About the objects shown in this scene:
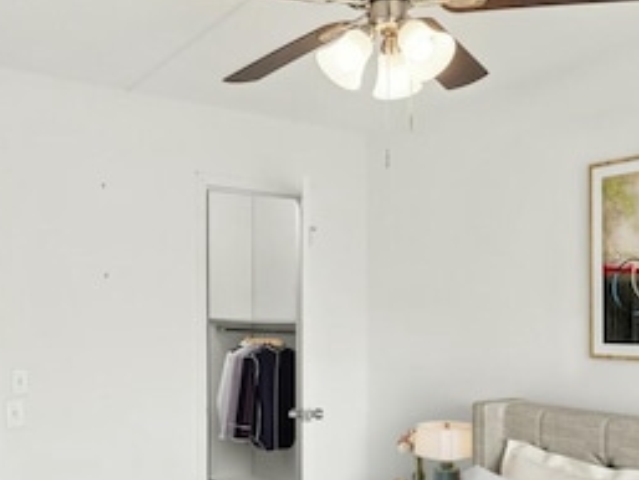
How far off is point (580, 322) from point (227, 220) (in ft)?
9.45

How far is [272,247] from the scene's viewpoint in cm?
552

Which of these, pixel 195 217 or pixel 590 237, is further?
pixel 195 217

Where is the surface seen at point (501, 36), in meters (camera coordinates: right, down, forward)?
(0.68, -0.77, 3.17)

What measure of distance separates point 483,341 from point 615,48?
1429 millimetres

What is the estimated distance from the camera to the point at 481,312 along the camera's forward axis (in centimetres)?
394

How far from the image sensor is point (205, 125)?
4.16 meters

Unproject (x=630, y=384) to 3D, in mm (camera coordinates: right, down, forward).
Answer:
(1202, 560, 3265)

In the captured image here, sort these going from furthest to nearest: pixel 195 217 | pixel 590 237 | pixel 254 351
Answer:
pixel 254 351, pixel 195 217, pixel 590 237

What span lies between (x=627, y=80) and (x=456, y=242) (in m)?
1.14

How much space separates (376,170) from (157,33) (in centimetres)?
187

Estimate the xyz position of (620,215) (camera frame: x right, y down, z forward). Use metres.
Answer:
(1.18, -0.10, 3.31)

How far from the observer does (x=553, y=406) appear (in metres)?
3.45

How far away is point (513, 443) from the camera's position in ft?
11.0

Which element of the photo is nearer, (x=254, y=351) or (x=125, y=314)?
(x=125, y=314)

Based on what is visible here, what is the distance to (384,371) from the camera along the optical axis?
4.55m

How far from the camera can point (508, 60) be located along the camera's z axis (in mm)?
3457

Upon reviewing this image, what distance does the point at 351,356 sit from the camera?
4629 millimetres

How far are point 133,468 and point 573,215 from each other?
229cm

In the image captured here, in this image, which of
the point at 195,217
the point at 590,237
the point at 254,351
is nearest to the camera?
the point at 590,237

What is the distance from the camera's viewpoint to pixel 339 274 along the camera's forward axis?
181 inches

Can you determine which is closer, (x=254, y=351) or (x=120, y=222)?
(x=120, y=222)

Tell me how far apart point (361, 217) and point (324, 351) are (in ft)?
2.63
